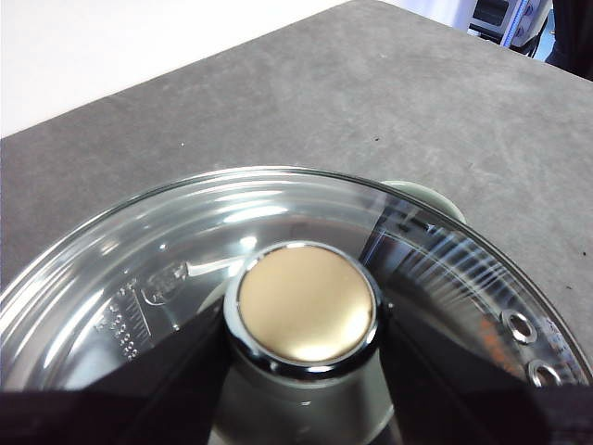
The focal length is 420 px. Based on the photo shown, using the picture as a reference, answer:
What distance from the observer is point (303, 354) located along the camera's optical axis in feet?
0.331

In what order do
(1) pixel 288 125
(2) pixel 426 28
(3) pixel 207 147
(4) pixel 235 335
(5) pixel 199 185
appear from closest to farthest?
(4) pixel 235 335 → (5) pixel 199 185 → (3) pixel 207 147 → (1) pixel 288 125 → (2) pixel 426 28

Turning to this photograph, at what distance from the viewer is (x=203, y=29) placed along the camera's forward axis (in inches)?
23.28

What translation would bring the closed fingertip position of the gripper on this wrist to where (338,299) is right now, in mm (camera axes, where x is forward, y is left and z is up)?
(-22, -9, 7)

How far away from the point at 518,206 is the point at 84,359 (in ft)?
1.383

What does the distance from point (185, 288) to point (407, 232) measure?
10.3 cm

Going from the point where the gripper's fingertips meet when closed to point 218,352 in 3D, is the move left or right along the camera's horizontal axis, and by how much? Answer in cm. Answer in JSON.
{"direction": "left", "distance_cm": 2.2}

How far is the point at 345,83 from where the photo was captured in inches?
23.24

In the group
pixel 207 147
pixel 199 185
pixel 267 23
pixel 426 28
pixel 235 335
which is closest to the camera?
pixel 235 335

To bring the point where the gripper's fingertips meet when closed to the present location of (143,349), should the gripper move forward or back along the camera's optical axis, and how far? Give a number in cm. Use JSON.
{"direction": "forward", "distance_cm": 3.8}

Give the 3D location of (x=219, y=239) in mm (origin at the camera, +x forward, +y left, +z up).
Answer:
(196, 39, -8)

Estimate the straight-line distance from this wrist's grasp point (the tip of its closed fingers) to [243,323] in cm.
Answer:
3.1

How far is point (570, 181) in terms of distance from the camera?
474 mm

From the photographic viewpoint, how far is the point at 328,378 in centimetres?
10.0

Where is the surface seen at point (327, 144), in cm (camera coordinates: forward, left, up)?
(49.4, -2.8, 9.3)

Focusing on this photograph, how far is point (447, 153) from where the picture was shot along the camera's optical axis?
496 mm

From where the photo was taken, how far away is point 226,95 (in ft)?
1.796

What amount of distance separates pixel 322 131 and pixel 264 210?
12.95 inches

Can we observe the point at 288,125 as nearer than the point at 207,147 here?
No

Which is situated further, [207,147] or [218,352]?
[207,147]

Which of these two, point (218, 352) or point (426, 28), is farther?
point (426, 28)

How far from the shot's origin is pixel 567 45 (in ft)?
3.817

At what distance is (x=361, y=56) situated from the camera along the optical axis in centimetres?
65.0

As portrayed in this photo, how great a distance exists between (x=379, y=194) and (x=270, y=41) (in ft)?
1.792

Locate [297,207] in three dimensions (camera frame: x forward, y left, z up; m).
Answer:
(0.204, 0.003, 0.008)

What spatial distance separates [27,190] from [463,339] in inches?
16.42

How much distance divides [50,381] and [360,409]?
11.4cm
